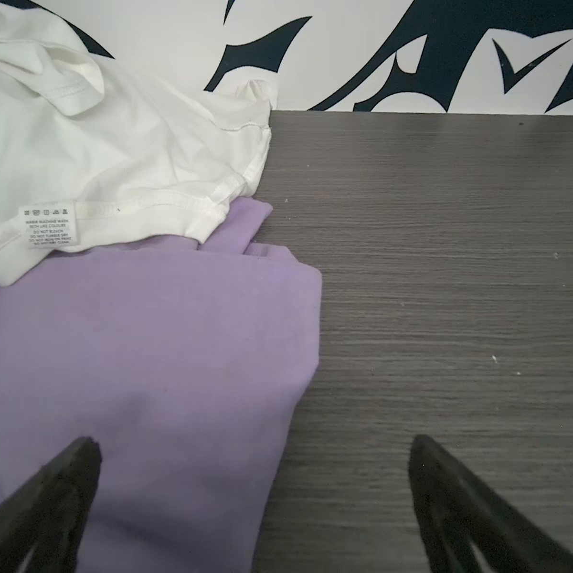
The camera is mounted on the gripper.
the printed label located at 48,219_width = 0.028 m
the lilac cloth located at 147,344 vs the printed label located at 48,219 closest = The lilac cloth
